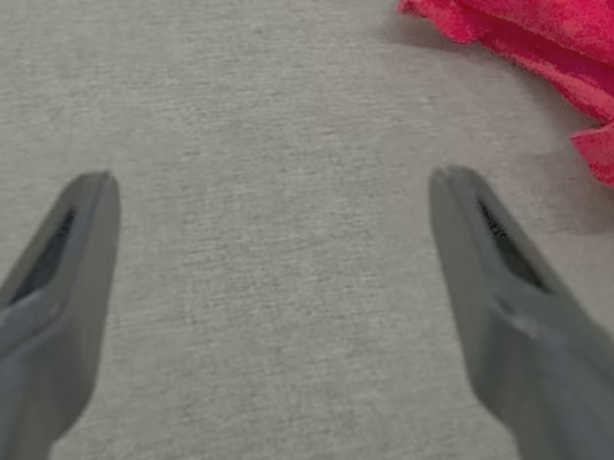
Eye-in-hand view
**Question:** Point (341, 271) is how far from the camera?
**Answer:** 24.4 cm.

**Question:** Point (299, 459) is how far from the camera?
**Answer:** 21.1 cm.

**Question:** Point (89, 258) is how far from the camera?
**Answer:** 8.9 cm.

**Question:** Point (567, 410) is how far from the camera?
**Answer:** 7.3 cm.

